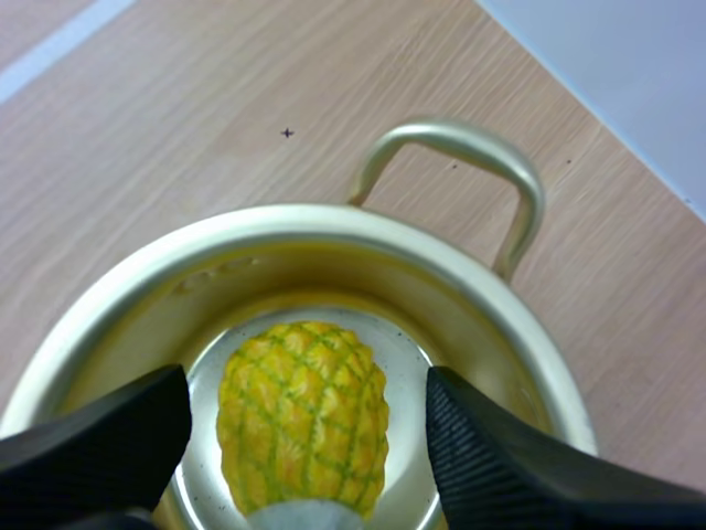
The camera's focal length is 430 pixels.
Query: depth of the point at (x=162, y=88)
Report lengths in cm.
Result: 19.8
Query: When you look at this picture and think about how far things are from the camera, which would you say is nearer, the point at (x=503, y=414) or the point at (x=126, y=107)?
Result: point at (x=503, y=414)
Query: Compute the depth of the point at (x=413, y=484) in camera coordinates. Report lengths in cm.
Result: 17.9
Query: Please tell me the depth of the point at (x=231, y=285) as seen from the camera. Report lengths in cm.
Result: 14.8
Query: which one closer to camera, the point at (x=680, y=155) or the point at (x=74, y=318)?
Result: point at (x=74, y=318)
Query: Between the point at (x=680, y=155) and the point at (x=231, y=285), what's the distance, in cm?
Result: 21.6
